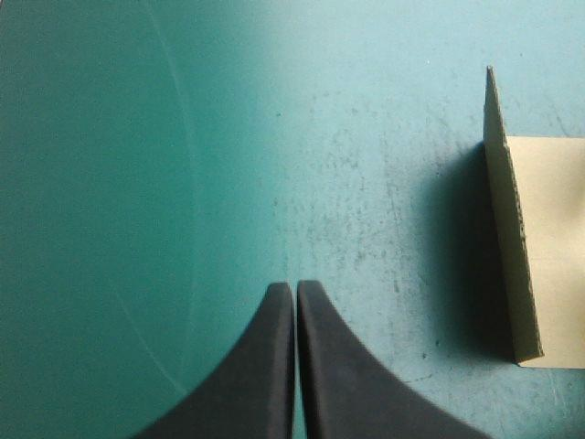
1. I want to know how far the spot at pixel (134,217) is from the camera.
The depth of the spot at pixel (134,217) is 13.6 in.
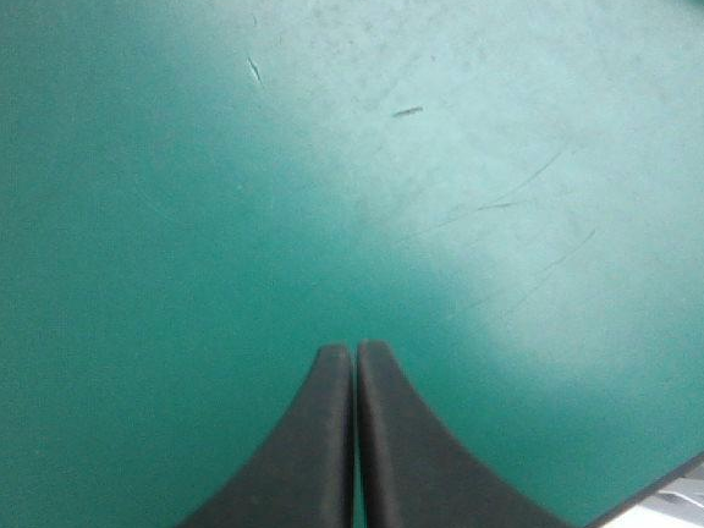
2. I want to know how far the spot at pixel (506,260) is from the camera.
The depth of the spot at pixel (506,260) is 6.8 in.
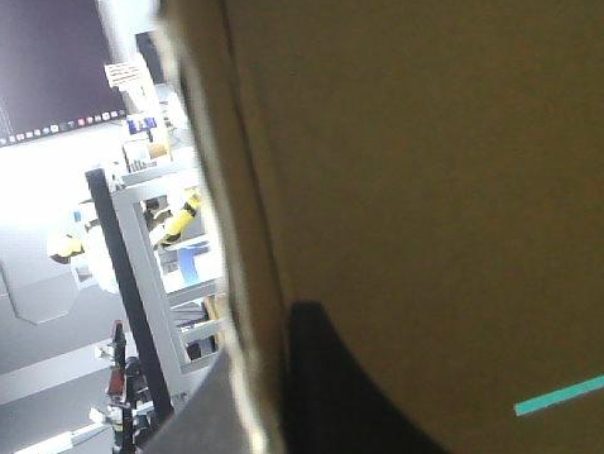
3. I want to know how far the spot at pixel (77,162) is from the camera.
The depth of the spot at pixel (77,162) is 198.2 in.
